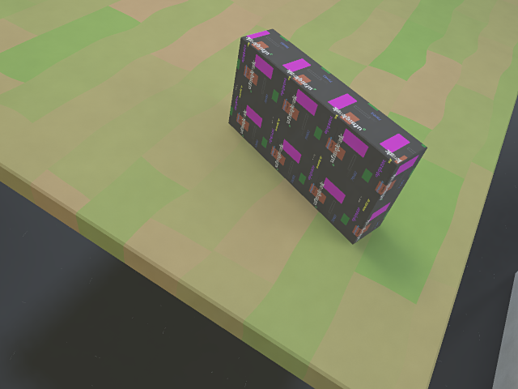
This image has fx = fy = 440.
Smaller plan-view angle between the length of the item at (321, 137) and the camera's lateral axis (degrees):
51 deg
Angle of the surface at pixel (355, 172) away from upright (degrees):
0 deg
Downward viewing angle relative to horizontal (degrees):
48 deg
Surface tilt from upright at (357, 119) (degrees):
90 deg
